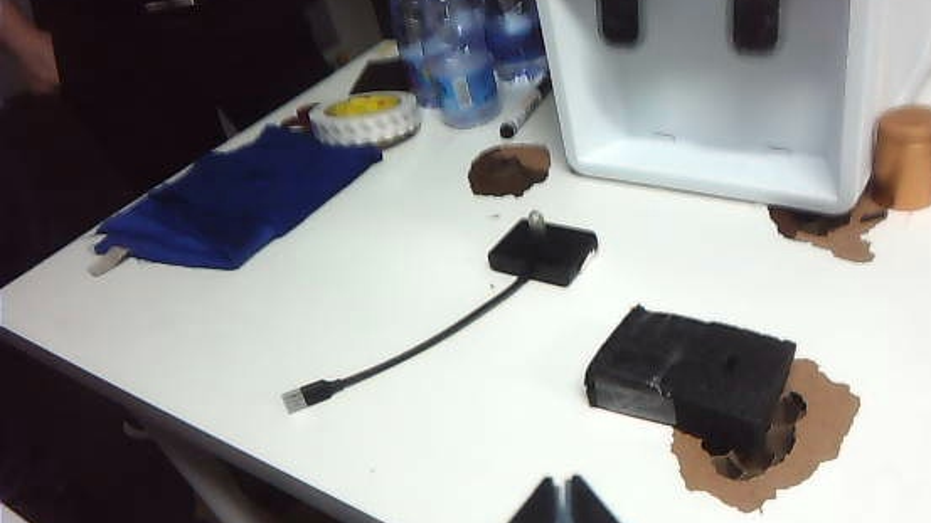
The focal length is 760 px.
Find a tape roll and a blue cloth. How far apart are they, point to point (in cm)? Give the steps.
Tape roll: at (383, 116), depth ~ 78.5 cm
Blue cloth: at (241, 197), depth ~ 75.8 cm
Gap in the image plane ~ 15.9 cm
Depth gap = 78.5 - 75.8 = 2.7 cm
Straight-line distance = sqrt(gap in the image plane**2 + depth gap**2) = sqrt(15.9**2 + 2.7**2) = 16.1 cm
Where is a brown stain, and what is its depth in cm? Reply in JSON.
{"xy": [832, 402], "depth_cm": 44.2}
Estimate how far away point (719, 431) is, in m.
0.422
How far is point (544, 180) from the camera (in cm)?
67.6
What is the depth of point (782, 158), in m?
0.596
